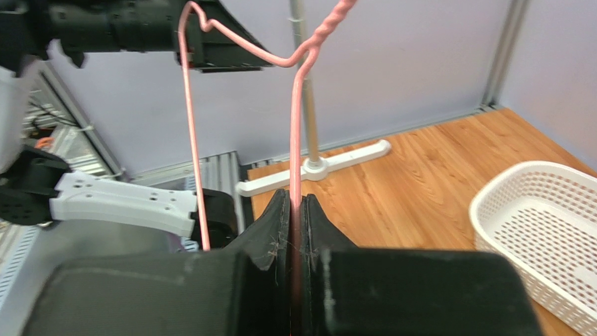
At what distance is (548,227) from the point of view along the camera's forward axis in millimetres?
569

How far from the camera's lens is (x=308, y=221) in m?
0.10

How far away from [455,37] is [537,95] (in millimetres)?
239

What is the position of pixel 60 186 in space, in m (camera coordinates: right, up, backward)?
(-0.338, -0.026, -0.450)

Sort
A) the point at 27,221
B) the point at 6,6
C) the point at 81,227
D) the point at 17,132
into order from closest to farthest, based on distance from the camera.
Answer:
the point at 6,6
the point at 17,132
the point at 27,221
the point at 81,227

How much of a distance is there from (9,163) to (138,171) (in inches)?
16.49

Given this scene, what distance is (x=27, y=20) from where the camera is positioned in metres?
0.28

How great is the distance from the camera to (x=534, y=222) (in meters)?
0.58

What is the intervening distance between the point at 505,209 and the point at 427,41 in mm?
416

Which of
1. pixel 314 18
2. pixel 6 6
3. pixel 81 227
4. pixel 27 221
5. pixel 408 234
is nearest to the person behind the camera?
pixel 6 6

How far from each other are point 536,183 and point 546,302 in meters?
0.23

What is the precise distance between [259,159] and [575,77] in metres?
0.74

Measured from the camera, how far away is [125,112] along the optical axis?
71.5 cm

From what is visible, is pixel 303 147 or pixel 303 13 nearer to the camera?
pixel 303 13

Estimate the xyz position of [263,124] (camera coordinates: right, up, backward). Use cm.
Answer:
(-9.0, 11.2, -81.5)

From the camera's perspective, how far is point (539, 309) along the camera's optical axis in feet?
1.56

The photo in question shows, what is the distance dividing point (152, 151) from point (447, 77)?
77.9cm

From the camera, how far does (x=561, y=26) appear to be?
2.138 feet

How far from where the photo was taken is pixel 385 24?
70.3cm

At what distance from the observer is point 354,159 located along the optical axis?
2.469 feet

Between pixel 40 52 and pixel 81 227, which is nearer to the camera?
pixel 40 52

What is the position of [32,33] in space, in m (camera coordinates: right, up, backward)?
(-0.244, 0.123, -0.290)

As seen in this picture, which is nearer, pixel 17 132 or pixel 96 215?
pixel 17 132
